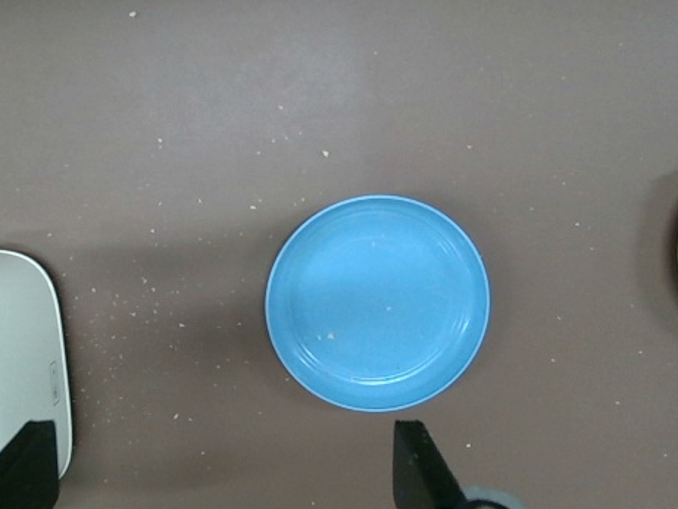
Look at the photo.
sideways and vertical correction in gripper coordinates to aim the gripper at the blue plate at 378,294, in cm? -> To line the gripper up with the blue plate at 378,294 in its own frame, it should move 11.5 centimeters right and 4.1 centimeters down.
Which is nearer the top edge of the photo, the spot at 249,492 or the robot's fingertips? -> The robot's fingertips are closer to the top edge than the spot at 249,492.
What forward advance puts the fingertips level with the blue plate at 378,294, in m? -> That'd be 0.357 meters.
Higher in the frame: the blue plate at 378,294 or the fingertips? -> The blue plate at 378,294 is higher in the frame.
